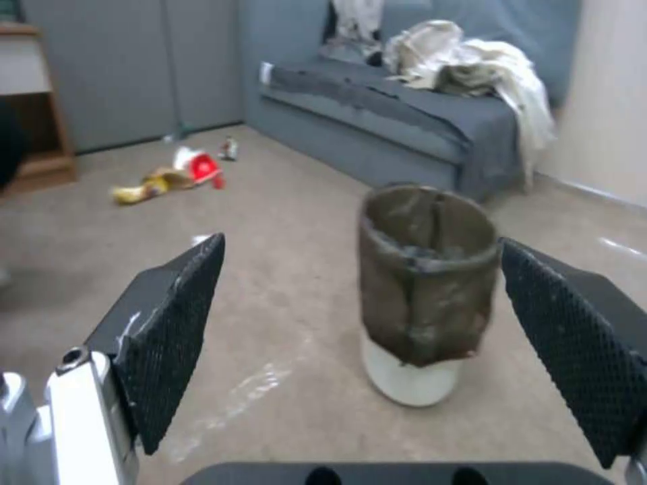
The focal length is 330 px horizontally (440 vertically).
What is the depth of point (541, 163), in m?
1.505
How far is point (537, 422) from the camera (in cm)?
56.9
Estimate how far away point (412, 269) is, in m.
0.466
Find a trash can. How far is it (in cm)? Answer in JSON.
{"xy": [425, 289], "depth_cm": 47.1}
